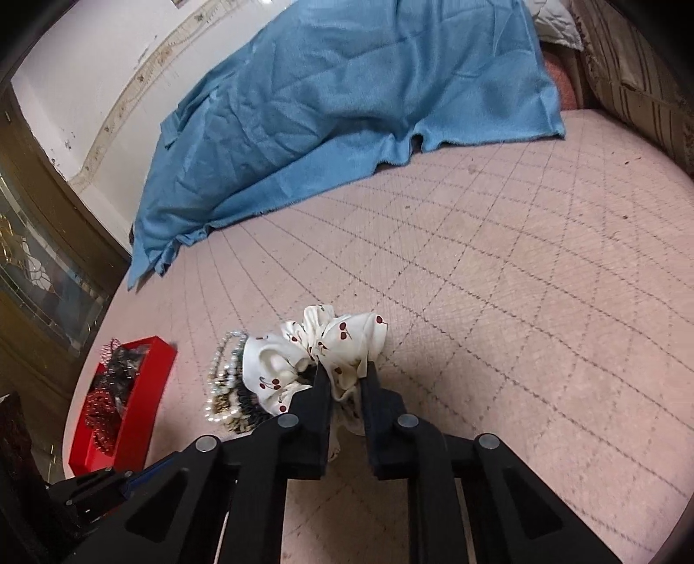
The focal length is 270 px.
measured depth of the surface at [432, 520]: 4.0 centimetres.
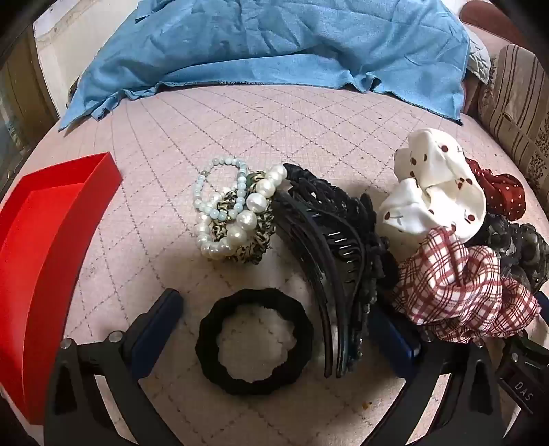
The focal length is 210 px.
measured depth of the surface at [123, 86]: 30.3 centimetres.
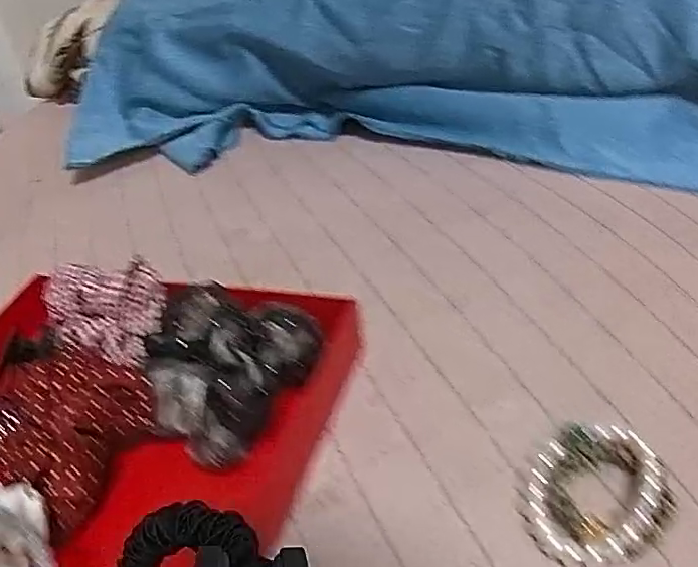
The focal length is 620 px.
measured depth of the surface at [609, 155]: 47.5 centimetres.
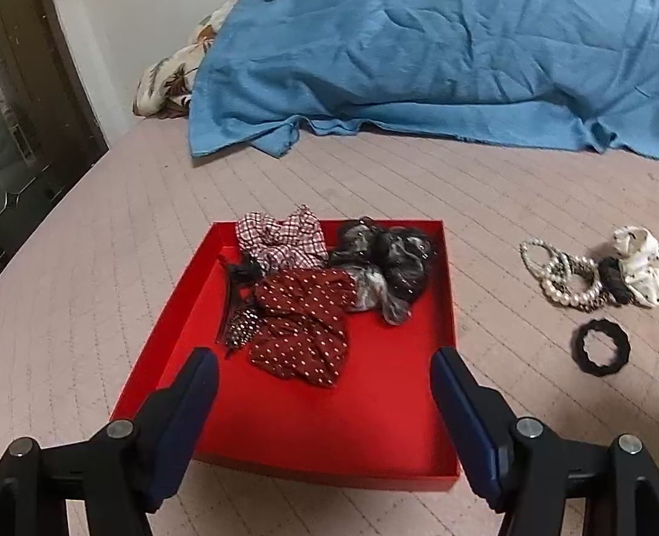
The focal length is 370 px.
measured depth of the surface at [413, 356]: 27.5 centimetres.
